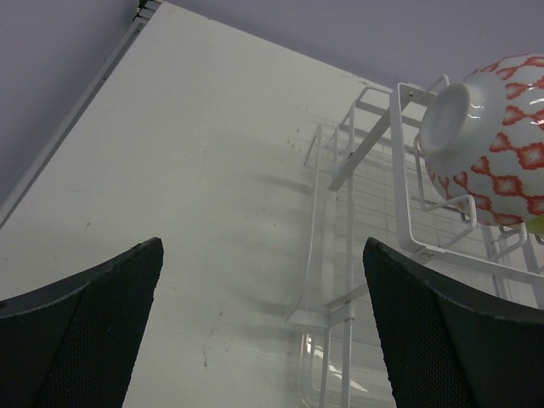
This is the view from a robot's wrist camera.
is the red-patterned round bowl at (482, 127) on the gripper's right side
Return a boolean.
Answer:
True
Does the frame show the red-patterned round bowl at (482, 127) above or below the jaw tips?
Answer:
Above
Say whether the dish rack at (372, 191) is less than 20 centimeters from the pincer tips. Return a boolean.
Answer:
False
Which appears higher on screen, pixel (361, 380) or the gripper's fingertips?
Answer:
The gripper's fingertips
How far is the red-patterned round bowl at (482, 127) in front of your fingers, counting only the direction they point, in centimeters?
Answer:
8.7 centimeters
